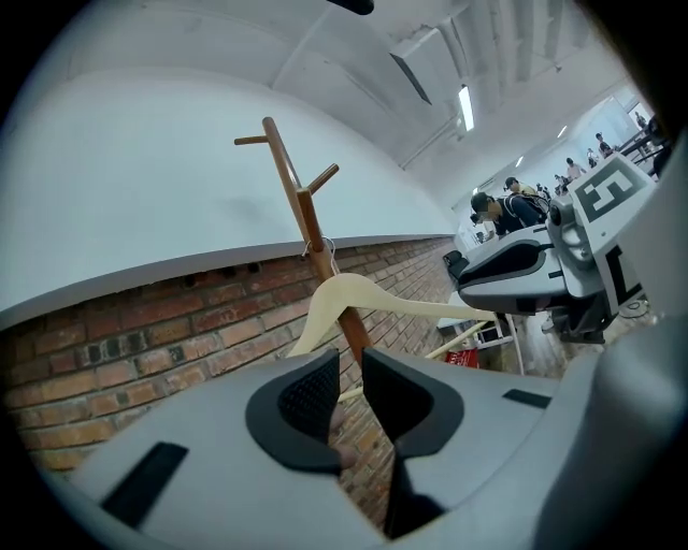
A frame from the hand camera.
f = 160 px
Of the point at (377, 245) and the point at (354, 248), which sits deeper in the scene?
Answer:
The point at (377, 245).
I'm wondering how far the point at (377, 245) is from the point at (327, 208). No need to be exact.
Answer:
Approx. 0.48 meters.
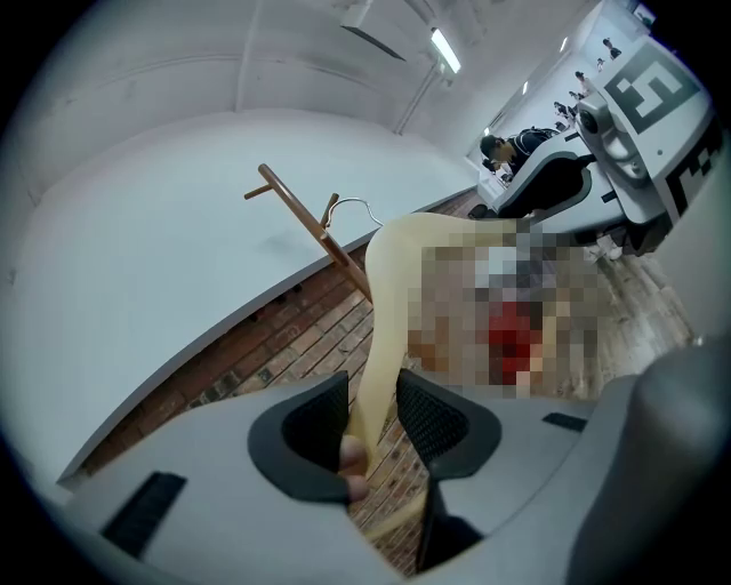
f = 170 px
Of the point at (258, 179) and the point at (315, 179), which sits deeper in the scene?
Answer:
The point at (315, 179).
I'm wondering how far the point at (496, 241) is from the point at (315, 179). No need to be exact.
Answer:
Approx. 0.88 meters.
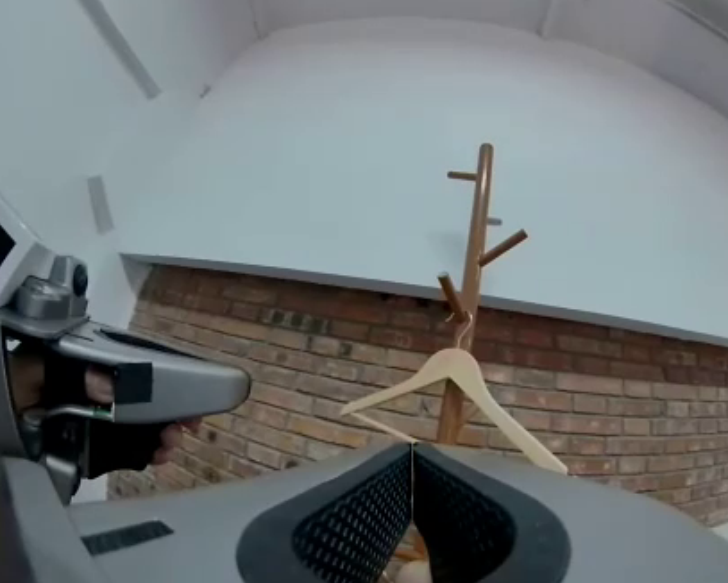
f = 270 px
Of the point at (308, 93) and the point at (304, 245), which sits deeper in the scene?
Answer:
The point at (308, 93).
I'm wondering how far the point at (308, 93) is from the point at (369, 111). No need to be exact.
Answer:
Approx. 0.36 meters.
